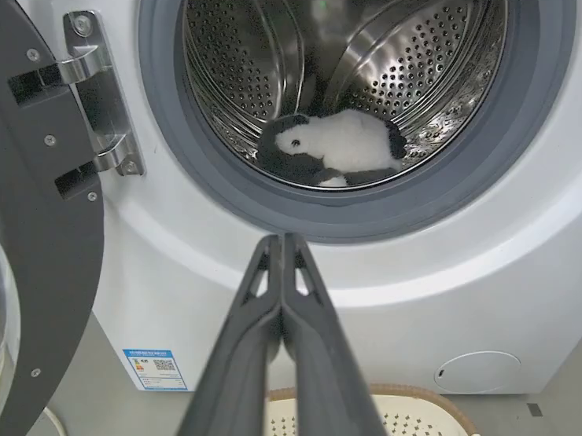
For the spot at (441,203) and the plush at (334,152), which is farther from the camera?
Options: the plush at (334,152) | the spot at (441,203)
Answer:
the plush at (334,152)
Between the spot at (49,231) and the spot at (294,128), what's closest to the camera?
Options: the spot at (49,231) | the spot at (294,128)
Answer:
the spot at (49,231)
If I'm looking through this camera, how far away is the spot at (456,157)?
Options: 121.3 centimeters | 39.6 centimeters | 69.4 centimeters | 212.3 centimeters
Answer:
39.6 centimeters
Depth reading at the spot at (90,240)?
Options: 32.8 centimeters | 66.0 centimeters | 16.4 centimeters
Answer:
32.8 centimeters
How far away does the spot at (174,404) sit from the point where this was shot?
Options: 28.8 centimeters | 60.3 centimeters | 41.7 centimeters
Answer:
60.3 centimeters
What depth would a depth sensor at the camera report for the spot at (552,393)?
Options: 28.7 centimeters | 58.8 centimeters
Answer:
58.8 centimeters
